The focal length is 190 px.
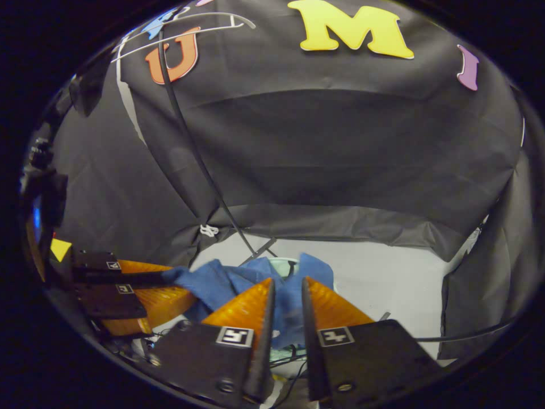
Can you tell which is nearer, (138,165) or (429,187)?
(429,187)

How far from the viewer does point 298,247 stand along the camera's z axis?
0.911 m

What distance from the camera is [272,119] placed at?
53.3cm

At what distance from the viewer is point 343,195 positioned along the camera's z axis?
2.470 ft

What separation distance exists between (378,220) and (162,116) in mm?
1160

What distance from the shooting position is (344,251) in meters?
0.821

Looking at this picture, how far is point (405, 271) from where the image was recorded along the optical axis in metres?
0.622

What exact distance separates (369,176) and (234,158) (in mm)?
543

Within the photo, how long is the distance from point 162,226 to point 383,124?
1163 millimetres

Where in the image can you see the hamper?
(285, 262)

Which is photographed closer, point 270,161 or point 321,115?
point 321,115

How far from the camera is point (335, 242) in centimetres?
88.5

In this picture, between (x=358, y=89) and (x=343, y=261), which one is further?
(x=343, y=261)

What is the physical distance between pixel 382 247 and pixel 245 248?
736 mm

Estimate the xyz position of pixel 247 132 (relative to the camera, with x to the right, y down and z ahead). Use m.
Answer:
(-0.090, -0.286, 0.591)

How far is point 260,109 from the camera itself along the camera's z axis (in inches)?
20.07

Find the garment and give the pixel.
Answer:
(219, 284)

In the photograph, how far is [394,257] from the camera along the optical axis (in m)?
0.707

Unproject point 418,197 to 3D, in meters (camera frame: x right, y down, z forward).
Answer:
(0.645, -0.038, 0.622)
